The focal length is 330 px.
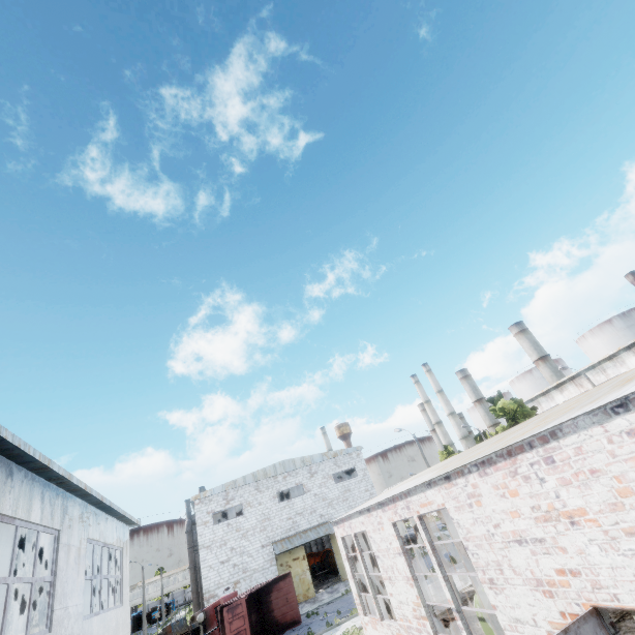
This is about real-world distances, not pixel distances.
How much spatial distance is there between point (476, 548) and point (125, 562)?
15392 millimetres

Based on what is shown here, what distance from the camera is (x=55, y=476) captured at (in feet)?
27.3

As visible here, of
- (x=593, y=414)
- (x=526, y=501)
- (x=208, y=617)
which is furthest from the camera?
(x=208, y=617)

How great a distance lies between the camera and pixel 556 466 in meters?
6.18

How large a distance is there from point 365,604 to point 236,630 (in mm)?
8280

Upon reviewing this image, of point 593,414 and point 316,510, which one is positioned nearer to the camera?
point 593,414

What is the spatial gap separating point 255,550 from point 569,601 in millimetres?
31913

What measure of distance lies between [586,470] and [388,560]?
9.67 m

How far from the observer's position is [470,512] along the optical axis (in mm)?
8378

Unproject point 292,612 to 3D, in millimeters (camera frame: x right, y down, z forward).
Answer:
(-1802, 21192, 24093)

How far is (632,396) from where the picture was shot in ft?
16.3

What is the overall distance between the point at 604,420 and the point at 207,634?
1142 inches

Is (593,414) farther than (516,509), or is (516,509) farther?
(516,509)

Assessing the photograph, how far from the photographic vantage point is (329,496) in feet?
117

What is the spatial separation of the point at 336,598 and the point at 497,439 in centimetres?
2591

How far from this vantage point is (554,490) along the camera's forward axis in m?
6.27

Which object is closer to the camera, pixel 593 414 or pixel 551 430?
pixel 593 414

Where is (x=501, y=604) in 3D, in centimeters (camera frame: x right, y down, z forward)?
(430, 671, 781)

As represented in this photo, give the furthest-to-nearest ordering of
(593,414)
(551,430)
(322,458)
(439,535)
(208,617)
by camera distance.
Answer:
(439,535)
(322,458)
(208,617)
(551,430)
(593,414)

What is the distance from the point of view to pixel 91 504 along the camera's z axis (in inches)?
450

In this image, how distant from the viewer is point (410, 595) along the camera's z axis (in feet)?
37.6

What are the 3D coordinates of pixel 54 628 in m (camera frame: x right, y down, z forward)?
(-6.24, 7.38, 8.01)

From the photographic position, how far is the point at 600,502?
557 centimetres
